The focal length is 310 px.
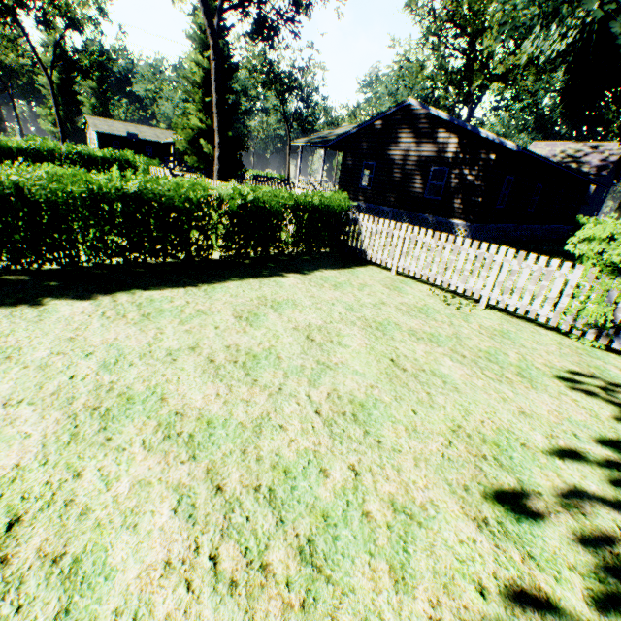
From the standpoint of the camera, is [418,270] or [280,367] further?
[418,270]

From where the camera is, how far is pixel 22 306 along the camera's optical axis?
15.0 feet

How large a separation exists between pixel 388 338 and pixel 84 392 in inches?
161

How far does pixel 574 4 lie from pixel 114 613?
25.2 metres

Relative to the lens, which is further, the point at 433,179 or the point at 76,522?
the point at 433,179

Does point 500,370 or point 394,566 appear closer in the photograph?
point 394,566

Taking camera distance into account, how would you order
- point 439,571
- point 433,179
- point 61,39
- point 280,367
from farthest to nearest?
point 61,39, point 433,179, point 280,367, point 439,571

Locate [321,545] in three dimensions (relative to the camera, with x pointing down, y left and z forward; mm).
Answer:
(1594, -76, 2104)

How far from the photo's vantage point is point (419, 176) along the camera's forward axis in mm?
17547

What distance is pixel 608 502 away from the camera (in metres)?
2.71

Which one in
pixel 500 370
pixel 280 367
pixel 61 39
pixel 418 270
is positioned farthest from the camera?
pixel 61 39

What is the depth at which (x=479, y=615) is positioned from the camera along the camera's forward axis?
1.86 meters

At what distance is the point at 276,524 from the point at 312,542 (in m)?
0.28

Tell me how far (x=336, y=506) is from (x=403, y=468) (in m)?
0.75

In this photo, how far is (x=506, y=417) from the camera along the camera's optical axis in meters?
3.60

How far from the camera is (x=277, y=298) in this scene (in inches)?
240

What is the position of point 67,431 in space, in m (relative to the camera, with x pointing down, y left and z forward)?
(1.04, 2.10, 2.69)

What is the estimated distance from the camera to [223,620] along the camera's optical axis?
170 cm

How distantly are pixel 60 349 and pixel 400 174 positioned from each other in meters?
19.0

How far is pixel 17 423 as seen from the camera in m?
2.70

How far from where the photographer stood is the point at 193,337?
4.37 m

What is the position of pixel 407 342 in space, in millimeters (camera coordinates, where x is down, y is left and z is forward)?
(514, -1573, 5059)

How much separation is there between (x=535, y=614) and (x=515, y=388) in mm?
2800
